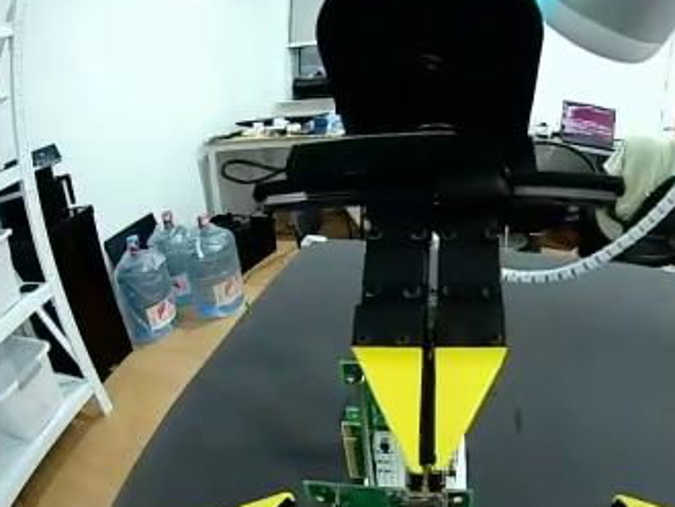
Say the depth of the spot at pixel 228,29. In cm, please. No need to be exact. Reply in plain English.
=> The range from the camera to the spot at pixel 228,29 is 274 cm.
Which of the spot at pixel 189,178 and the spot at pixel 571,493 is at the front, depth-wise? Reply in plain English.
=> Between the spot at pixel 571,493 and the spot at pixel 189,178, the nearer to the camera turns out to be the spot at pixel 571,493.
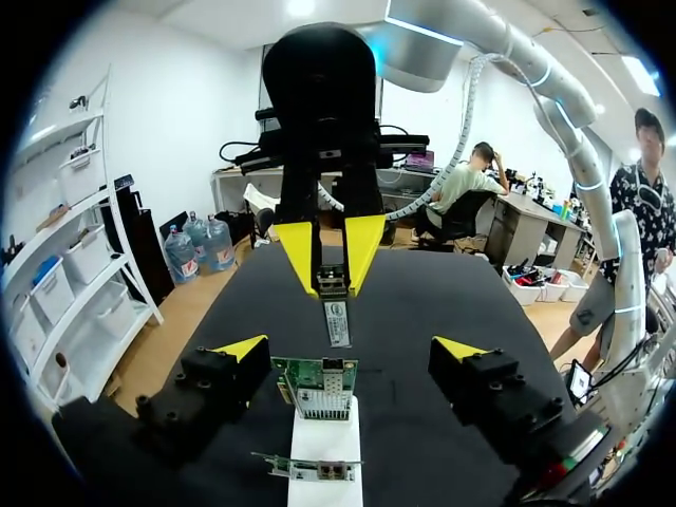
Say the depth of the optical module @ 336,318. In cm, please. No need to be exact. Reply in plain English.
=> The range from the camera to the optical module @ 336,318 is 13 cm.
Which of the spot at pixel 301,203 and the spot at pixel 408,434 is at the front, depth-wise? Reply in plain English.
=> Between the spot at pixel 408,434 and the spot at pixel 301,203, the nearer to the camera turns out to be the spot at pixel 301,203.
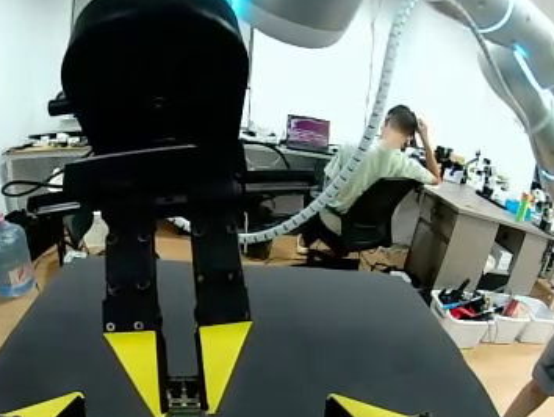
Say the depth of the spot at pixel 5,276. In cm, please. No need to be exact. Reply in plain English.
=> The range from the camera to the spot at pixel 5,276 is 136 cm.
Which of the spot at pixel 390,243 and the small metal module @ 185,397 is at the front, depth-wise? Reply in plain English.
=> Between the small metal module @ 185,397 and the spot at pixel 390,243, the nearer to the camera turns out to be the small metal module @ 185,397.
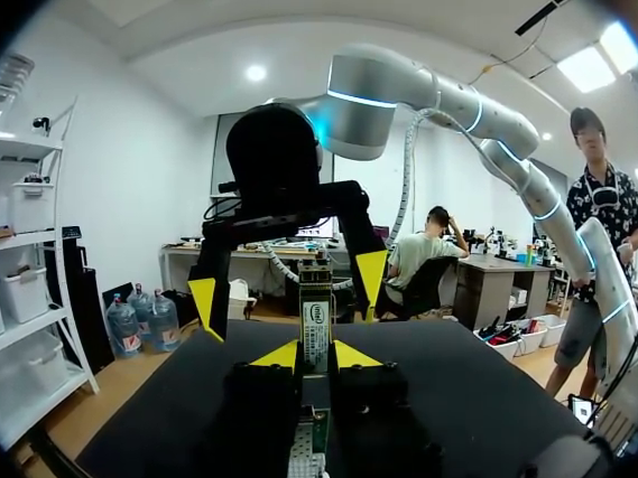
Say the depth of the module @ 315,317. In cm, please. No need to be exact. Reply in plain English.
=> The range from the camera to the module @ 315,317 is 11 cm.
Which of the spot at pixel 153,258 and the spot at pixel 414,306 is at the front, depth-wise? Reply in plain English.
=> Between the spot at pixel 414,306 and the spot at pixel 153,258, the nearer to the camera turns out to be the spot at pixel 414,306.
